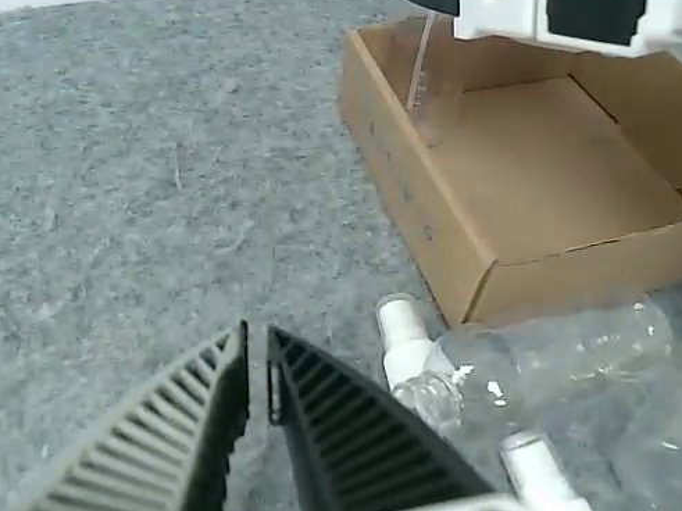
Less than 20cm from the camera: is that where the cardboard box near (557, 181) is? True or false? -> false
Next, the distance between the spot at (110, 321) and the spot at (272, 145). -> about 133mm
